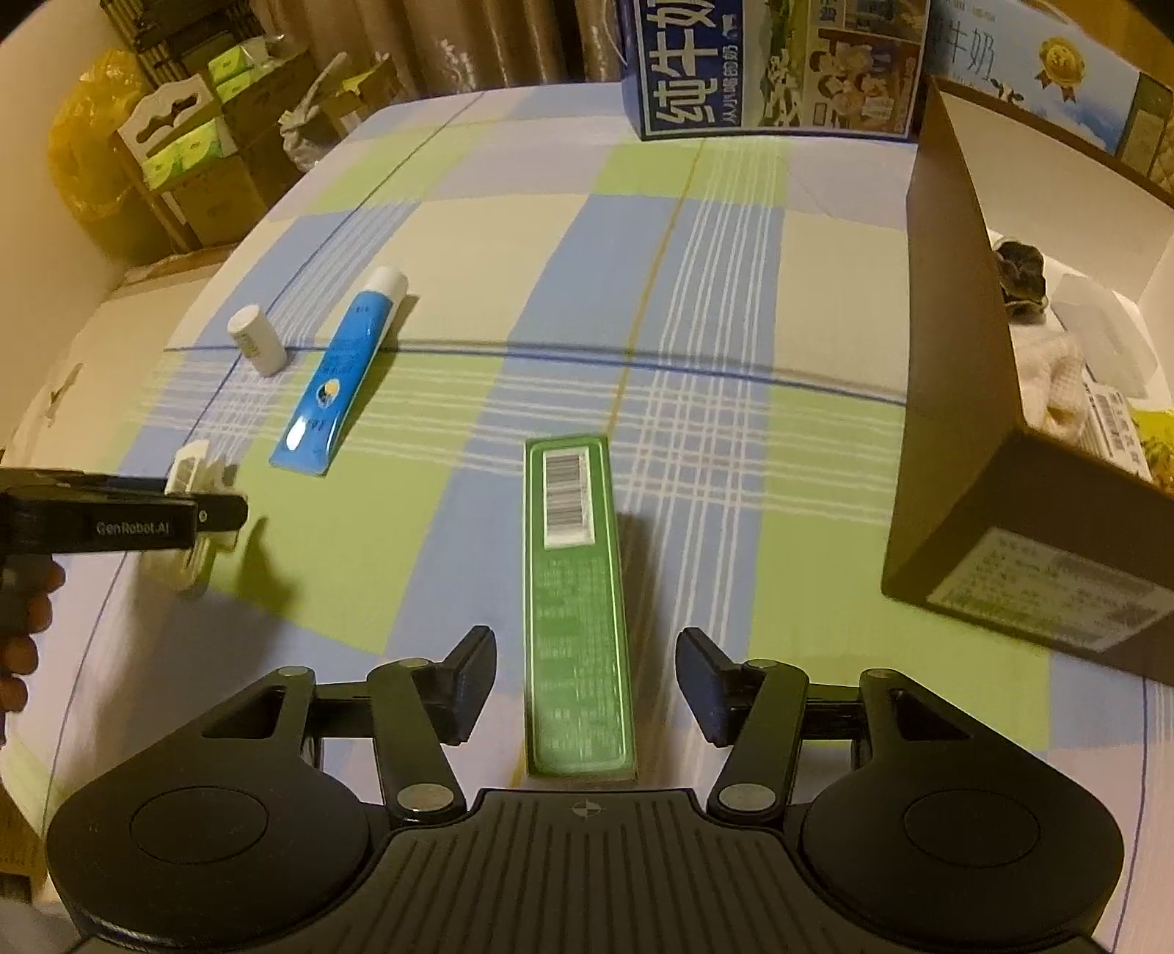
Question: Is the green box @ <577, 601> more than 10mm wide, edge to edge? Answer yes or no.
Answer: Yes.

Question: Say how far the blue tube @ <340, 374> is from the open brown cardboard box @ <976, 456>.
Answer: 310mm.

Question: I need to know which is nearer the camera, the green box @ <577, 601> or the blue tube.
Answer: The green box.

Question: Give me the depth of the bottle.
Answer: 302mm.

